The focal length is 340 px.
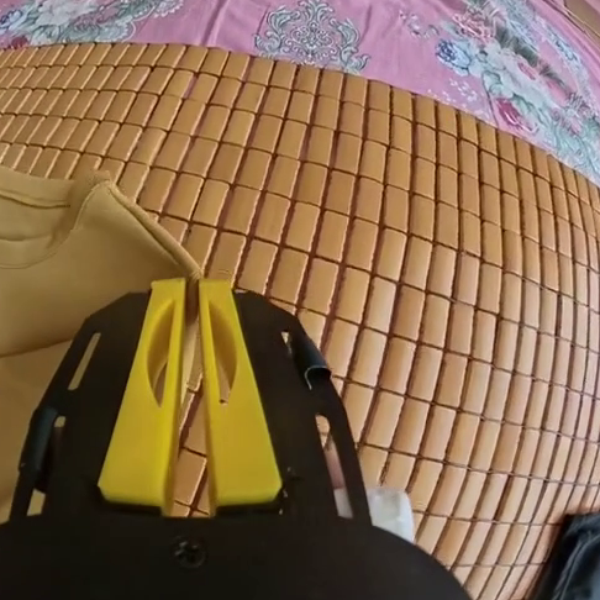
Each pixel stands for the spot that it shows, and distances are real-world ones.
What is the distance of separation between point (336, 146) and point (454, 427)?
0.21 meters

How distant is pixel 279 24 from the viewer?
11.07 inches

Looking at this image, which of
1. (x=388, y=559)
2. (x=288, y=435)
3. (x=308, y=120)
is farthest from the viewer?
(x=308, y=120)

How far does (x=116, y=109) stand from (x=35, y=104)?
0.314 feet

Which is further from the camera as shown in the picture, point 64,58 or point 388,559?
point 64,58

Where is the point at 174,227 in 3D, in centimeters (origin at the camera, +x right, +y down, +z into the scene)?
(-8.4, -4.9, 22.0)

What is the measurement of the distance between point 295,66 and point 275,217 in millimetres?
155

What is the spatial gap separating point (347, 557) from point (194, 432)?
169mm

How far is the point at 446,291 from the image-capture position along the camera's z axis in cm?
24.1

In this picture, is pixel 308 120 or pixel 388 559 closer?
pixel 388 559

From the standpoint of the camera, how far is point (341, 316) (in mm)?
224

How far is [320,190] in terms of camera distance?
0.791 ft

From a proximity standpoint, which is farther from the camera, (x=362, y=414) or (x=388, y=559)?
(x=362, y=414)

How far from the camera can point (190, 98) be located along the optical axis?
0.801 feet

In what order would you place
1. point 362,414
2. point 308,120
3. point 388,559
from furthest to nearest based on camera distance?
point 308,120 → point 362,414 → point 388,559

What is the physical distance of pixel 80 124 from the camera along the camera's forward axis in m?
0.23

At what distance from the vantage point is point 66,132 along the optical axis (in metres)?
0.22

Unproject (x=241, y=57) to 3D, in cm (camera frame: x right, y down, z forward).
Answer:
(-3.9, -21.6, 26.2)

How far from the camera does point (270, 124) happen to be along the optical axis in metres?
0.25

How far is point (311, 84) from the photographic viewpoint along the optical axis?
0.864 feet

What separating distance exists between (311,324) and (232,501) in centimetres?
16.4

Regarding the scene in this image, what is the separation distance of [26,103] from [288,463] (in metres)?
0.37

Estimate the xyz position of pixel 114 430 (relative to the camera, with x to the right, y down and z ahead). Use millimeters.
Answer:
(-37, 28, 61)
